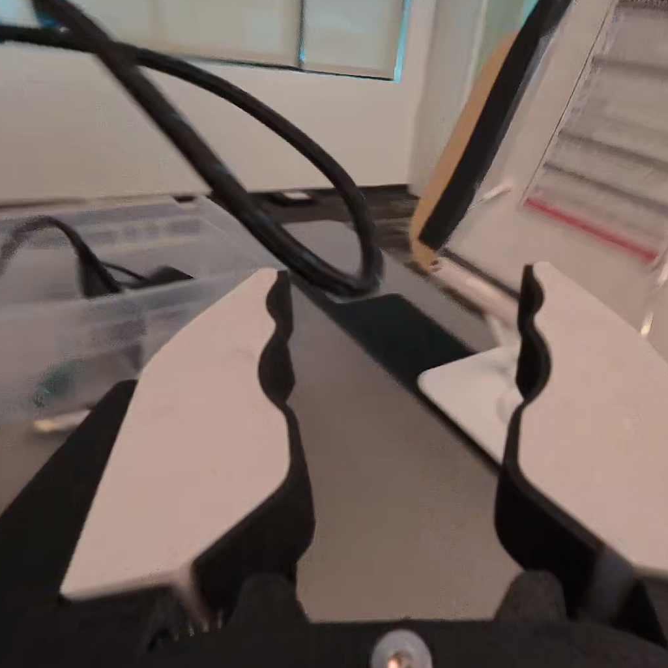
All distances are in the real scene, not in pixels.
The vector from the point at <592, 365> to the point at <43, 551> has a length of 8.4 centimetres.
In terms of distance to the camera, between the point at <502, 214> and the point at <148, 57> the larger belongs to the point at <502, 214>.
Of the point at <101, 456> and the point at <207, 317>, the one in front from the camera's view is the point at <101, 456>.
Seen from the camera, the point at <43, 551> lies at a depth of 7.2 centimetres.
